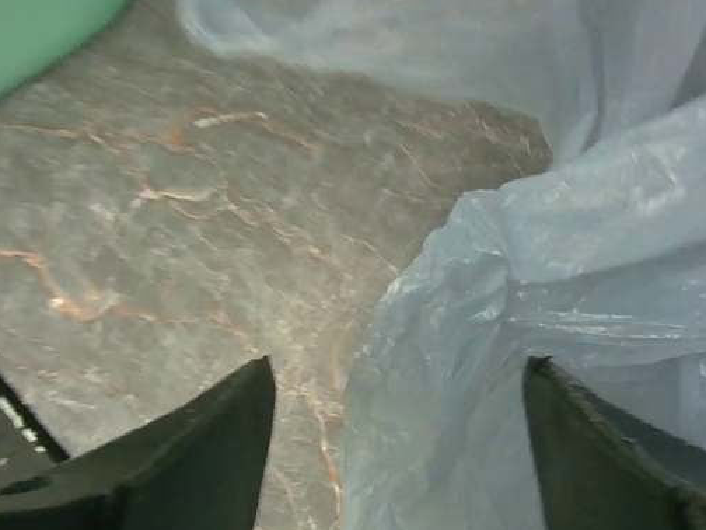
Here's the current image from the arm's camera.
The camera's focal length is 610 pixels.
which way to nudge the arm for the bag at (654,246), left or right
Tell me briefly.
The lateral correction needed for the bag at (654,246) is to the right.
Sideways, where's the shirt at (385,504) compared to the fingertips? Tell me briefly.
I can't see the shirt here.
